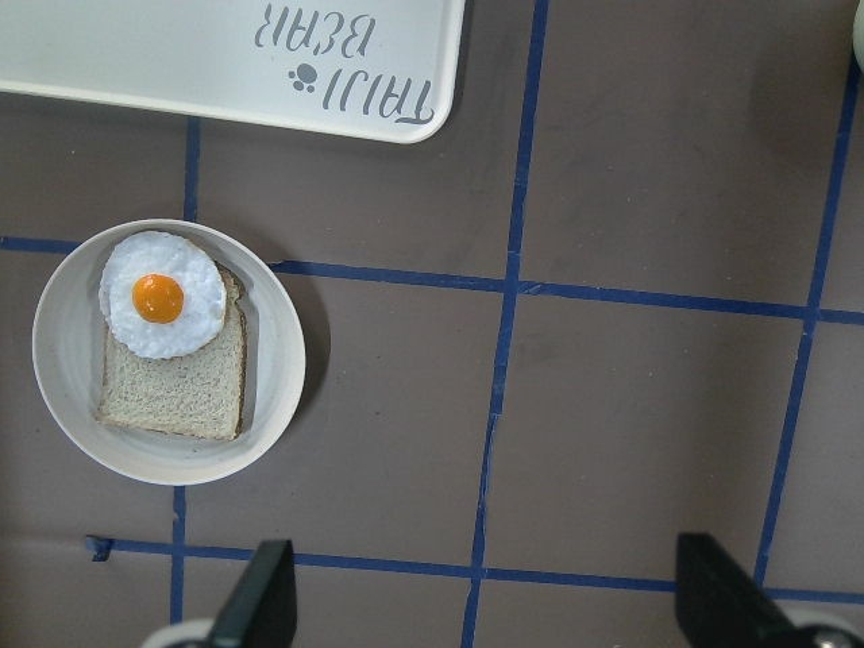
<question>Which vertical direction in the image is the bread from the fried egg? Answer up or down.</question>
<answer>down</answer>
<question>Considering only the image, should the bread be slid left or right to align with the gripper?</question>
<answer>right</answer>
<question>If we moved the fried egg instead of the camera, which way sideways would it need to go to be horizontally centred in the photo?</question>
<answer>right</answer>
